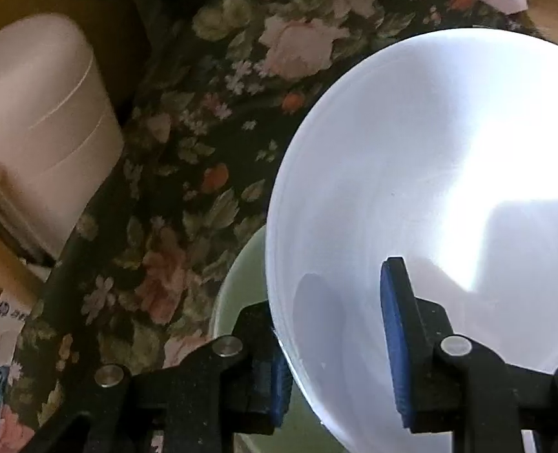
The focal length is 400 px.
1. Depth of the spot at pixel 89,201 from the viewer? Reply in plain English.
18.7 cm from the camera.
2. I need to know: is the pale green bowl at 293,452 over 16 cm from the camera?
nope
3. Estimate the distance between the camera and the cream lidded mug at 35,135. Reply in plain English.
14.6 cm or so.
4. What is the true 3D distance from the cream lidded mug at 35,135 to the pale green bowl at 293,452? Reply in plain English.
It's about 15.8 cm.
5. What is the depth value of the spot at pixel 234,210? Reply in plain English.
Its depth is about 25.2 cm.
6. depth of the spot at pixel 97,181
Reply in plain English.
I'd say 18.9 cm.
